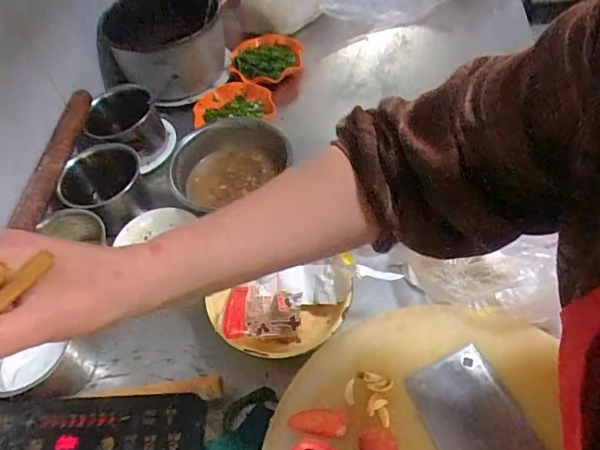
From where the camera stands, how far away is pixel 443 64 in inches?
40.62

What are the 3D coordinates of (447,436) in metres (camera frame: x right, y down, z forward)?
(0.155, 0.222, 0.489)

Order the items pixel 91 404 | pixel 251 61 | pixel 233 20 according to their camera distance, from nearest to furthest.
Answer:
1. pixel 91 404
2. pixel 251 61
3. pixel 233 20

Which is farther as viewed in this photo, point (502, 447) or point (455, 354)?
point (455, 354)

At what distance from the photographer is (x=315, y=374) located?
0.55 m

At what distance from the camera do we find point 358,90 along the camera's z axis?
92.4 centimetres

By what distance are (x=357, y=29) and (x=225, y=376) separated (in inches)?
35.09

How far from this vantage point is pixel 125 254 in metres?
0.25

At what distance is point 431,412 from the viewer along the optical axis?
0.50 m

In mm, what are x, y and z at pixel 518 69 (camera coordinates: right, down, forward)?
(118, -84, 252)

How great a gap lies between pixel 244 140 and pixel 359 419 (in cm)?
47.8

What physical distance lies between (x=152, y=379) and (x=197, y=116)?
0.48 m

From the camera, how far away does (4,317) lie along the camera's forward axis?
0.20 m

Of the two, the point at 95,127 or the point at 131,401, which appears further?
the point at 95,127

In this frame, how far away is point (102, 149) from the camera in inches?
28.88

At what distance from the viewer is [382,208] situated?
1.011 ft

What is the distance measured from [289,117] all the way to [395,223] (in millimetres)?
590

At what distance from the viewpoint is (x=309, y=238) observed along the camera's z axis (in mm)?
301

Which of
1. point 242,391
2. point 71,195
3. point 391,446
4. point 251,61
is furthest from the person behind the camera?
point 251,61

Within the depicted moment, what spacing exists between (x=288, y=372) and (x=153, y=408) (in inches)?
6.52

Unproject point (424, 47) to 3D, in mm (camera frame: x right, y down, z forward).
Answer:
(266, -379, 991)

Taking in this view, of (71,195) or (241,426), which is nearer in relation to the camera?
(241,426)

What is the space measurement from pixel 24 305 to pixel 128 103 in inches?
25.97
